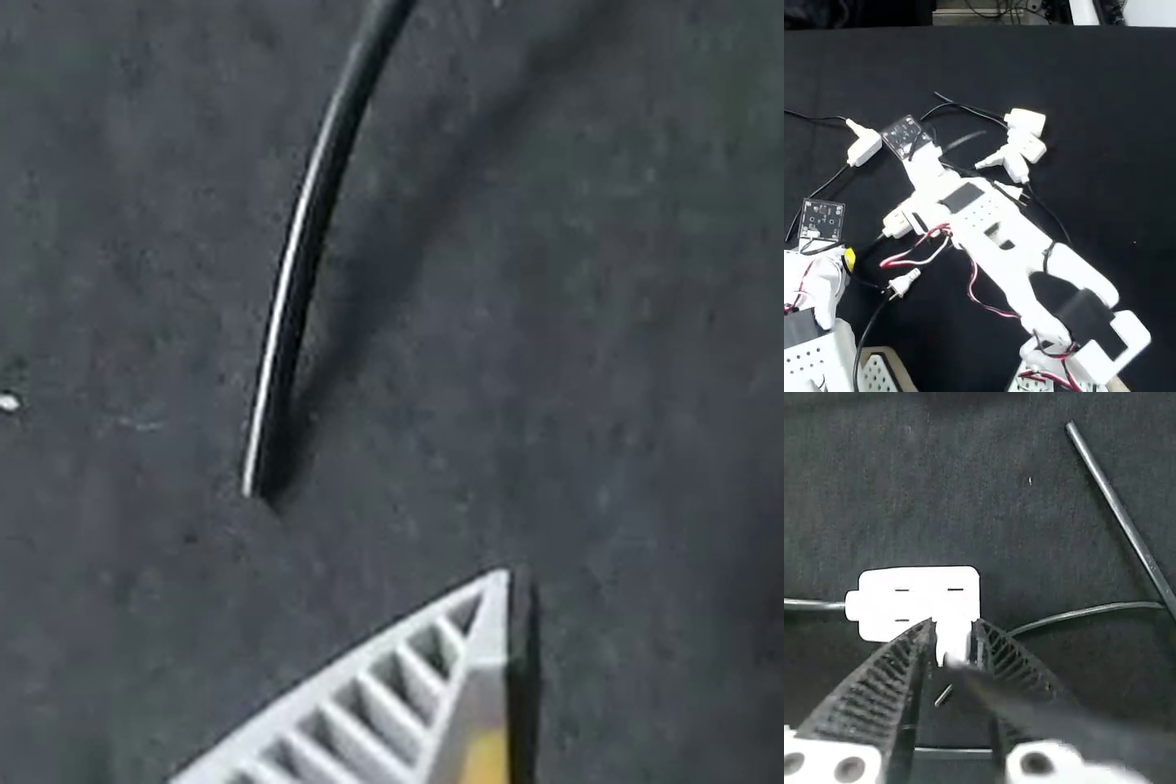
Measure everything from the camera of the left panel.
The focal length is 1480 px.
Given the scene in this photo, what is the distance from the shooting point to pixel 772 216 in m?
0.154

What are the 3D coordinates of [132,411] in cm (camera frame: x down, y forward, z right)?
(0.2, 18.3, -3.1)

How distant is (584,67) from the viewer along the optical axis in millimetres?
167

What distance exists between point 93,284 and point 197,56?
31 millimetres

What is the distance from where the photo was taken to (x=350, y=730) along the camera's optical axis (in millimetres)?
106

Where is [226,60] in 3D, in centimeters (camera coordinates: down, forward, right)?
(-4.1, 18.8, -2.0)

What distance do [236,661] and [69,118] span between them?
2.90 inches

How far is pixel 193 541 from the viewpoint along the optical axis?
0.176 meters

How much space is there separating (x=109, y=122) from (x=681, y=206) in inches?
3.00

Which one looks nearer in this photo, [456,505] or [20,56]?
[456,505]

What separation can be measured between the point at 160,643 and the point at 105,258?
4.8 cm

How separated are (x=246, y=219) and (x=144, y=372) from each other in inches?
0.86

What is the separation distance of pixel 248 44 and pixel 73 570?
0.067 meters

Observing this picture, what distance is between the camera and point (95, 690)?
0.581ft

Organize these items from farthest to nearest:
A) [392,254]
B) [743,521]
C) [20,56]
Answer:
[20,56] → [392,254] → [743,521]

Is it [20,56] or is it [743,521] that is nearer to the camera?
[743,521]

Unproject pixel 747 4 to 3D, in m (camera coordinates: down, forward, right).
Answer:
(-0.043, 0.160, 0.039)

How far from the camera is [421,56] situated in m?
0.176

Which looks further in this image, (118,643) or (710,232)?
(118,643)

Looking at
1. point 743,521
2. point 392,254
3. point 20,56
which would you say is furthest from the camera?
point 20,56

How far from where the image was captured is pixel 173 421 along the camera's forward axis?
0.180 meters

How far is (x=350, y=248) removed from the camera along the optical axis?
0.573ft

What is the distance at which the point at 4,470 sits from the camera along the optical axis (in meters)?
0.189
